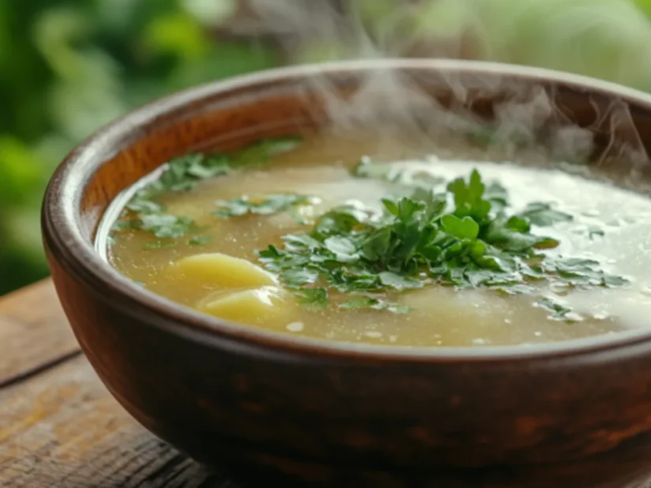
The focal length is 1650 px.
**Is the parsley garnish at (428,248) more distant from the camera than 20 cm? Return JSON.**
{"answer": true}

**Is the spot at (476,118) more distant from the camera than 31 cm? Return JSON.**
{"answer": true}

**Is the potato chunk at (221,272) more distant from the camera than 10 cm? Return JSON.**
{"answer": true}

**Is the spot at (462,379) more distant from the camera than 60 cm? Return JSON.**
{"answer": false}

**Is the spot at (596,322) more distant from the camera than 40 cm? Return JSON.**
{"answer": false}

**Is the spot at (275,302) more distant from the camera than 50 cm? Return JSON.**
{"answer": false}

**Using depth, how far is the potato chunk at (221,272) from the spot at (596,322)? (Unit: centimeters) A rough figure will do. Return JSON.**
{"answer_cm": 8}

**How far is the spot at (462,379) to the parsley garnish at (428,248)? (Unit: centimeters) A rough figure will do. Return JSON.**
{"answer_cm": 7}

